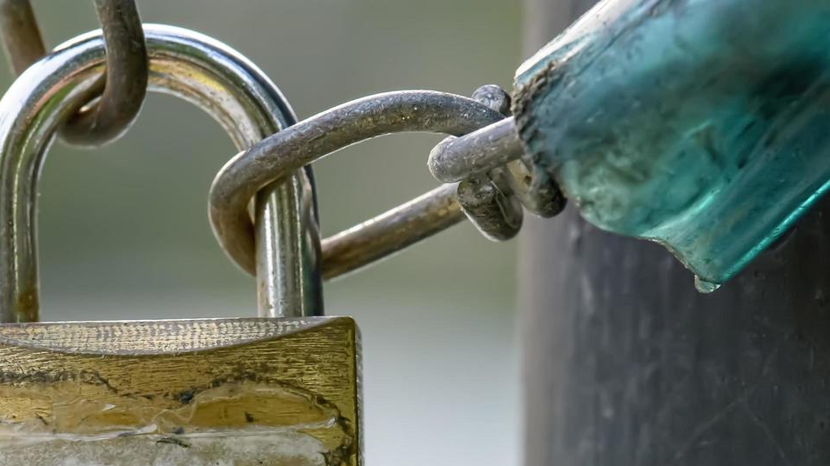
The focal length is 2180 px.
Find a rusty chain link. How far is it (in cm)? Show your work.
Location: (414, 218)
Edge pixels: (210, 193), (545, 176)
Span in the image = √((545 − 210)² + (193 − 176)²) = 335 px
True span ≈ 2.9 cm
Distance = focal length × true span / span in the image = 2180 × 2.9 / 335 = 18.9 cm
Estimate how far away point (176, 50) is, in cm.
21.0
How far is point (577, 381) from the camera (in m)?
0.211
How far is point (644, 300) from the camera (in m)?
0.202
